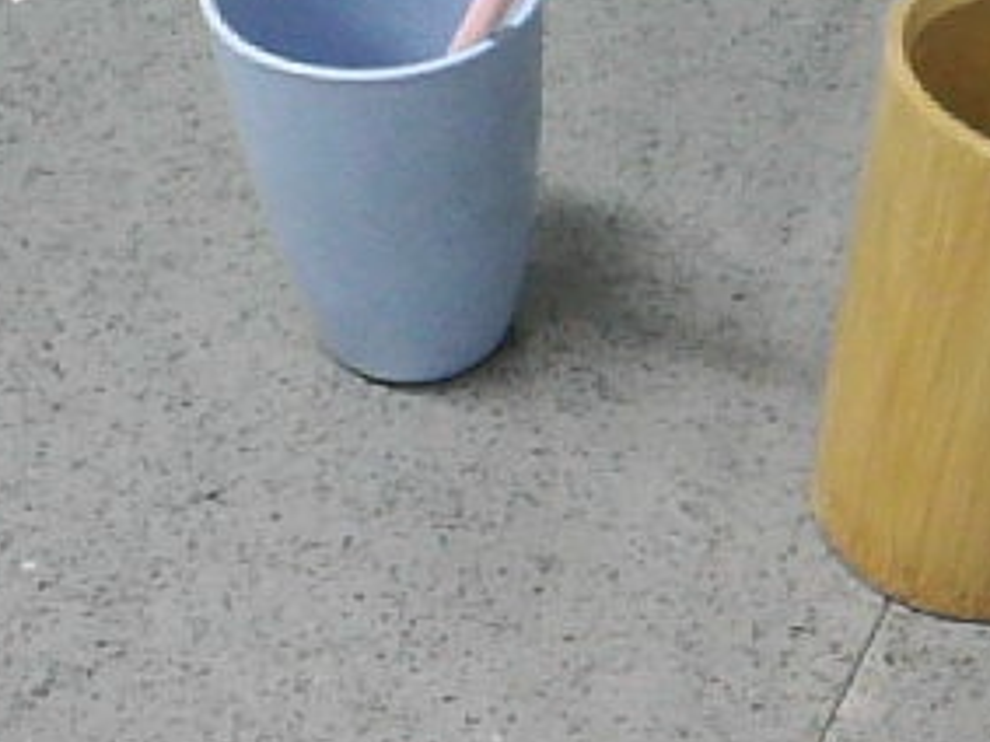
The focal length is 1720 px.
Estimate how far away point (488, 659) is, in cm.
40.5
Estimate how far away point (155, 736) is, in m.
0.391
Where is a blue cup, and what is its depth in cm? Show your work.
Position in the image: (390, 145)
Edge pixels: (243, 134), (536, 134)
Apparent span = 536 - 243 = 293 px
Real span: about 6.8 cm
Distance = focal length * real span / apparent span = 1720 * 6.8 / 293 = 39.9 cm
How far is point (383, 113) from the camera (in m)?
0.377
